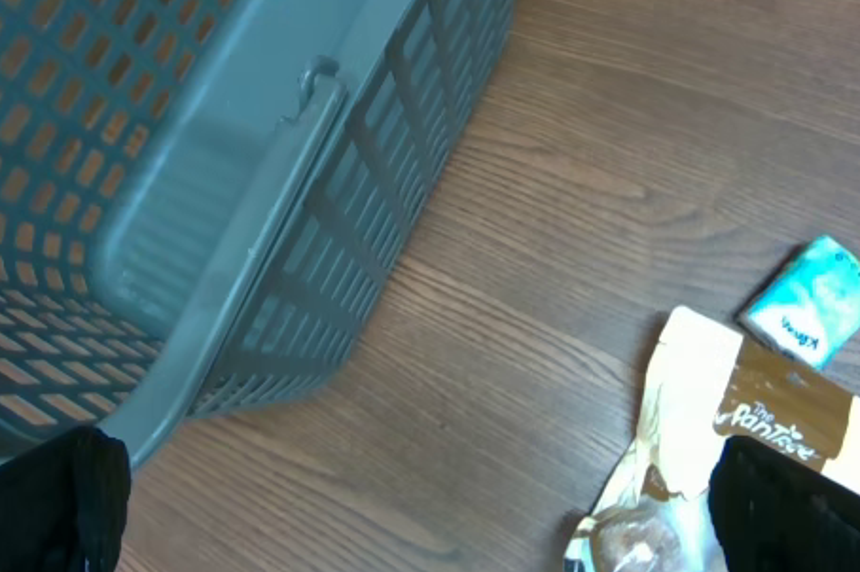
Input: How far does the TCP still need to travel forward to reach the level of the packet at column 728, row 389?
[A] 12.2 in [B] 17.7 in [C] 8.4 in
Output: C
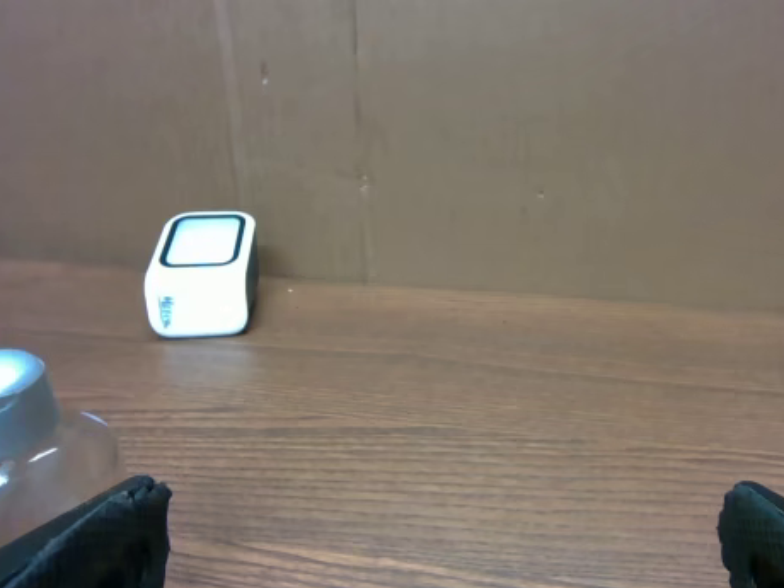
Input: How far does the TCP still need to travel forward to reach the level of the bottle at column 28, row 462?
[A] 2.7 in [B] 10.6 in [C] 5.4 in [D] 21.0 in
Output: A
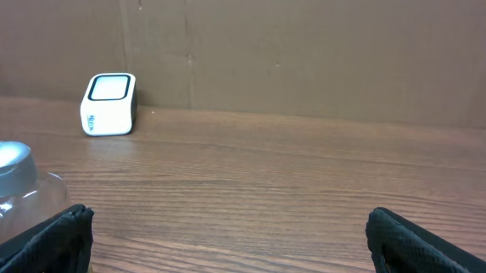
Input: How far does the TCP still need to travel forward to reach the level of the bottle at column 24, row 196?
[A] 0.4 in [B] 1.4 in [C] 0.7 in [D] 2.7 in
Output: D
